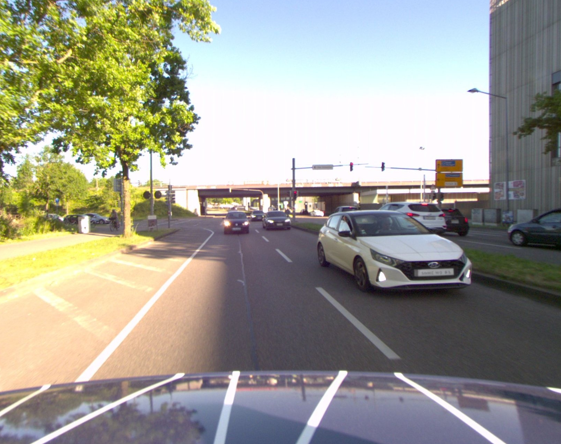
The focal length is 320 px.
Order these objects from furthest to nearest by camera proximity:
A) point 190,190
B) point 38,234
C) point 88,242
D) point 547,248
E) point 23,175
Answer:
point 190,190, point 23,175, point 38,234, point 88,242, point 547,248

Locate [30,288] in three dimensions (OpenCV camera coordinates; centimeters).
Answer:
(-552, 147, 626)

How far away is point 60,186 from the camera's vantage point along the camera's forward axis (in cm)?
3290

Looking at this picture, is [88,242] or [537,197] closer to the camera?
[88,242]

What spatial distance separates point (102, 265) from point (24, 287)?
11.5 feet

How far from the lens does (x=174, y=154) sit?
693 inches

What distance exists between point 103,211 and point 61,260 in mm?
59612

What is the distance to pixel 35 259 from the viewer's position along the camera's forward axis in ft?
32.1

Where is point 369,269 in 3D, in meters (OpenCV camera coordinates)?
(1.62, 0.90, 6.36)

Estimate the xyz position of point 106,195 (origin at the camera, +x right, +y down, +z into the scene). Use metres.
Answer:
(-39.22, -5.87, 65.48)

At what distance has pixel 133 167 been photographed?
51.6 ft

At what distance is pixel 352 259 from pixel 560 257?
865 centimetres

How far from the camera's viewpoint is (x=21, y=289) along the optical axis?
20.2ft

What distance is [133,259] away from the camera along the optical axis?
35.3 ft

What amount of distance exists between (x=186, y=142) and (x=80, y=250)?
809cm

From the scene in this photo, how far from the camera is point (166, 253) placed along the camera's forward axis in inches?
479

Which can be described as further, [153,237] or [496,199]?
[496,199]

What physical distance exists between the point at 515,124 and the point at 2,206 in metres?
45.0

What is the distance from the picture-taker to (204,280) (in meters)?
7.48

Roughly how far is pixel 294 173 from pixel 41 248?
21.9 meters

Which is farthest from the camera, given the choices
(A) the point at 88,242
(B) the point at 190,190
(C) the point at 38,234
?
(B) the point at 190,190

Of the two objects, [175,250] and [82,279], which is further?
[175,250]

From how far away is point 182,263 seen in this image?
390 inches
